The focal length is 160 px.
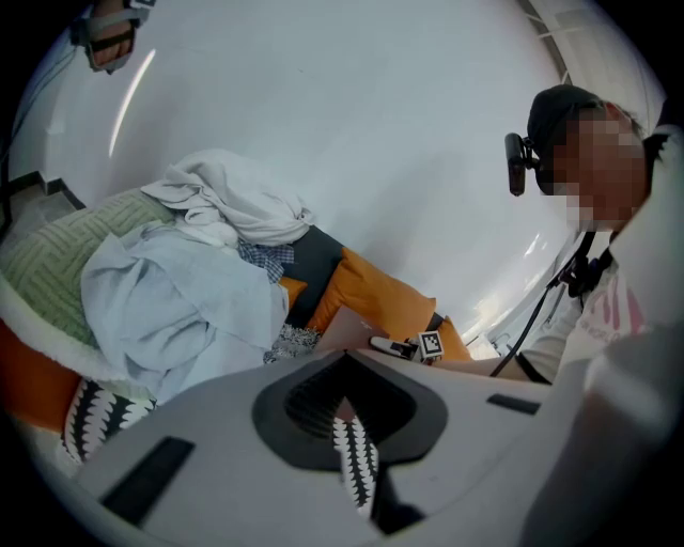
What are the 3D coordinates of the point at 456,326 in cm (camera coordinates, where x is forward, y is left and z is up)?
(100.3, -84.8, -38.5)

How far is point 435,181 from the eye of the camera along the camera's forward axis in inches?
17.68

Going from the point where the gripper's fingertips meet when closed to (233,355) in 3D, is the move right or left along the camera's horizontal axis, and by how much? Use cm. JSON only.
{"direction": "left", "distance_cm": 16.7}

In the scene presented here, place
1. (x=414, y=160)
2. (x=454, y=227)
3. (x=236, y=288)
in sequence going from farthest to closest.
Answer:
1. (x=454, y=227)
2. (x=414, y=160)
3. (x=236, y=288)

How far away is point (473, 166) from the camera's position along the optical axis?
42.1 centimetres

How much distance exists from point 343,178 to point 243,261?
0.349 metres

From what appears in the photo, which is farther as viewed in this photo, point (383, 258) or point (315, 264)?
point (383, 258)

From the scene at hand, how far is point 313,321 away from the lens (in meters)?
0.443

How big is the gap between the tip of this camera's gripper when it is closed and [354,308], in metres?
0.316

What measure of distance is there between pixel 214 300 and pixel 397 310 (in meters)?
0.483

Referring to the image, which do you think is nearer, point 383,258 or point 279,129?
point 279,129

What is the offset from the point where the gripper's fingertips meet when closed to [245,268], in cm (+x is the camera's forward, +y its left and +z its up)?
(15.5, 18.0, 6.3)

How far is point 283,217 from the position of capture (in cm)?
33.5

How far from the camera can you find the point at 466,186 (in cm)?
46.3

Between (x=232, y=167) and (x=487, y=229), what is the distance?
0.951 m

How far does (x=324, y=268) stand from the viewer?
487 mm

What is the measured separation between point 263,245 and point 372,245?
0.354m

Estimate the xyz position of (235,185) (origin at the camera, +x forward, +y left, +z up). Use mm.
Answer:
(260, 207, 175)

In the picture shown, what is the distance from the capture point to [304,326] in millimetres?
460

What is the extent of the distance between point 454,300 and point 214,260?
1.062 m

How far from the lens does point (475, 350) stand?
3.911ft

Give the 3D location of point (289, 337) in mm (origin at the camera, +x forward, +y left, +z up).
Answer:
(371, 128, -156)

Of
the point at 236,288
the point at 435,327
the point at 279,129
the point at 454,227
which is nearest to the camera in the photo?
the point at 236,288

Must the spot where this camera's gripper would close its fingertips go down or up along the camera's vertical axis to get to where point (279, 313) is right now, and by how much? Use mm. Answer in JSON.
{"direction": "down", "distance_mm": 33}

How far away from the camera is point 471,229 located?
56.8 cm

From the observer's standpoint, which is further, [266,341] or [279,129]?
[279,129]

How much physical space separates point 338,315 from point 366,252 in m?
0.268
